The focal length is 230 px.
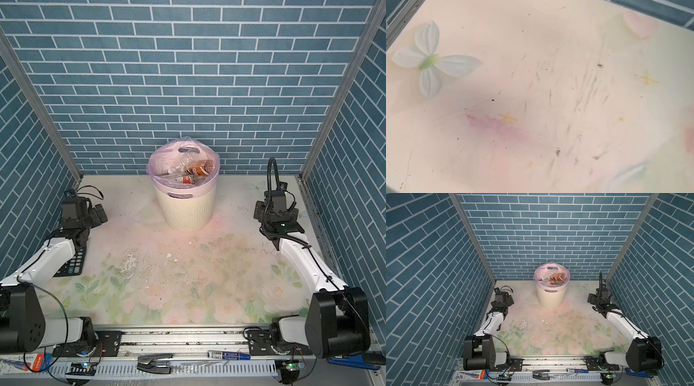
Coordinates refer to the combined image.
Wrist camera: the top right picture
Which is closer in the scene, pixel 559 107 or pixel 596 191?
pixel 596 191

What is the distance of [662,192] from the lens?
302mm

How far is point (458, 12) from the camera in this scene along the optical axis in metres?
0.334

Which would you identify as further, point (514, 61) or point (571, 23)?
point (571, 23)

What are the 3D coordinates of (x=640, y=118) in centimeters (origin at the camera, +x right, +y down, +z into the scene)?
(11.4, 2.3, 33.6)

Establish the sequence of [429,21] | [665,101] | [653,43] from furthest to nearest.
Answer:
1. [653,43]
2. [665,101]
3. [429,21]

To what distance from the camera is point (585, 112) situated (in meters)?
0.317

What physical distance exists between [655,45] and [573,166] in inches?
8.78

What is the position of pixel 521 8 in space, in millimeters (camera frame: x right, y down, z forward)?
(-30, -128, 368)

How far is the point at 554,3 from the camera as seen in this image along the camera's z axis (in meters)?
0.390

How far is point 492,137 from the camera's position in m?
0.267

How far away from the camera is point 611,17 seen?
404mm

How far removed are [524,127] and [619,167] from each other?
10.8 cm

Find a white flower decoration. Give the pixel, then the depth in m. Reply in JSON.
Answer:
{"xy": [429, 63], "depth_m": 0.284}

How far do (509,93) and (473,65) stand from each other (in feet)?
0.197

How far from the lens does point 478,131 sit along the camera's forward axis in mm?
266

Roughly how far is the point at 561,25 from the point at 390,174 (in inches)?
11.75

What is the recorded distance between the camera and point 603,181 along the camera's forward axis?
0.285m
